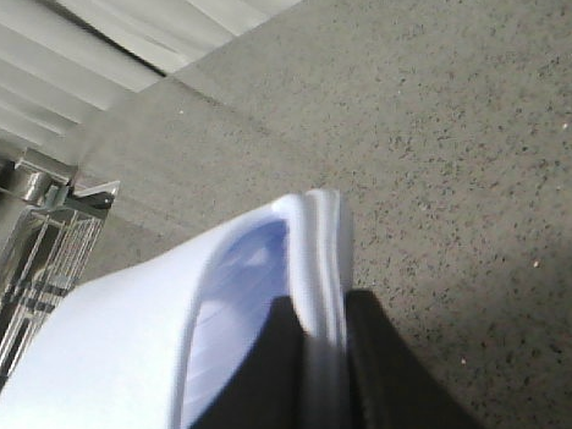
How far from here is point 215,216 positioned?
0.60 m

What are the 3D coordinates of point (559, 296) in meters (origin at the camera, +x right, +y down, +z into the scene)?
(0.127, 0.038, 0.275)

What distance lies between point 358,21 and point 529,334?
0.35 metres

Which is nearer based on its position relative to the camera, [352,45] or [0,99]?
[352,45]

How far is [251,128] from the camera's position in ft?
2.05

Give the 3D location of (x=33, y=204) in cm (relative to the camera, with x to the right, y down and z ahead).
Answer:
(-45.9, -2.0, 113.3)

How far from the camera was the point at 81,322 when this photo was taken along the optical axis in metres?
0.19

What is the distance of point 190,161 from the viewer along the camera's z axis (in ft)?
2.37

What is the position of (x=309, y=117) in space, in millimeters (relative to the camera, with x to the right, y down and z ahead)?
(21, -87, 534)

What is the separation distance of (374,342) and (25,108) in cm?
138.3

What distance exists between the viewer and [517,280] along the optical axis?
0.30 m

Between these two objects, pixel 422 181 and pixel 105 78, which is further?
pixel 105 78

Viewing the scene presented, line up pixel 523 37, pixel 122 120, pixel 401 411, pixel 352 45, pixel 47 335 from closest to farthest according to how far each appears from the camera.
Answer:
pixel 401 411, pixel 47 335, pixel 523 37, pixel 352 45, pixel 122 120

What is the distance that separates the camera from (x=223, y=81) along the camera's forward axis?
0.75 meters

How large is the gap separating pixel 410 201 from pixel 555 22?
138 millimetres

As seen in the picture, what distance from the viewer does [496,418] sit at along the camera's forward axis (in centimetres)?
27.6

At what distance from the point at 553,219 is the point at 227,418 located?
0.849ft

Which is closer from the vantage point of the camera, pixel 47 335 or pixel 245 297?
pixel 245 297

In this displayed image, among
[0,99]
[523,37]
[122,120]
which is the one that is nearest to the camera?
[523,37]

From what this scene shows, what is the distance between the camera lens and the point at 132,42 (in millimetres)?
912

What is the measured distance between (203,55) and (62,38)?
0.25m

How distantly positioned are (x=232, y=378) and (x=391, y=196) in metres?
0.32

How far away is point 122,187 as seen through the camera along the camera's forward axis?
889 mm
